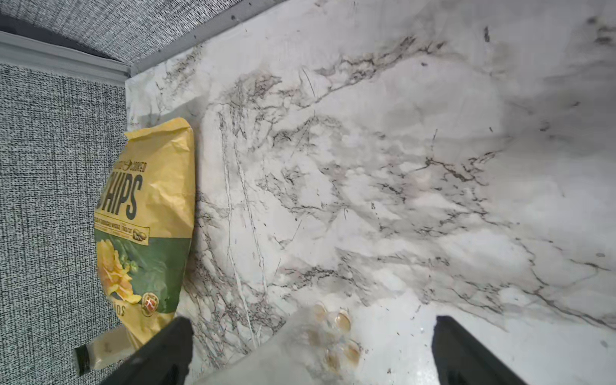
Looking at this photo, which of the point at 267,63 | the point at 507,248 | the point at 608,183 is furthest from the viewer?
the point at 267,63

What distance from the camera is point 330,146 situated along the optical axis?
8.28 inches

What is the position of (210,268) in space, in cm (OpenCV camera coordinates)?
(-13.0, 9.5, 34.8)

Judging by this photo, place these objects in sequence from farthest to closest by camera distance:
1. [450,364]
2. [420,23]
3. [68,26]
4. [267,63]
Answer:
1. [68,26]
2. [267,63]
3. [420,23]
4. [450,364]

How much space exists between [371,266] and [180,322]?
0.454 ft

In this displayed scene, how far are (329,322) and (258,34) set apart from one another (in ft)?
0.862

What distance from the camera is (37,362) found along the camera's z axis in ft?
1.672

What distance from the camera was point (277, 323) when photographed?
27.1 centimetres

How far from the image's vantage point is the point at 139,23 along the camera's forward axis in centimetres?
38.7

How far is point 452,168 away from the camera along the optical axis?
0.504 feet

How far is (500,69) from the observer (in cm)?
13.5

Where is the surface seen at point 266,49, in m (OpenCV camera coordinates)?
(-0.040, -0.130, 0.249)

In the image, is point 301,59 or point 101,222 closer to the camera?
point 301,59

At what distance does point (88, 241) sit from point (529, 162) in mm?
722

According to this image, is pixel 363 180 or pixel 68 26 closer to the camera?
pixel 363 180

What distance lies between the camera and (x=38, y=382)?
1.684ft

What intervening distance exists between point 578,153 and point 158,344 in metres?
0.190

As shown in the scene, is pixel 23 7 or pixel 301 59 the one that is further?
pixel 23 7

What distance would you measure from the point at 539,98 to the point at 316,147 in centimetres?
14.5

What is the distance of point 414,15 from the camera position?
6.34 inches

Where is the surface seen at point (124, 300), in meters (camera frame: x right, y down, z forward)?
(-0.241, 0.132, 0.347)

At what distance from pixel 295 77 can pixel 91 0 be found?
1.117 feet

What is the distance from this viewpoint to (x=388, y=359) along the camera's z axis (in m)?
0.191
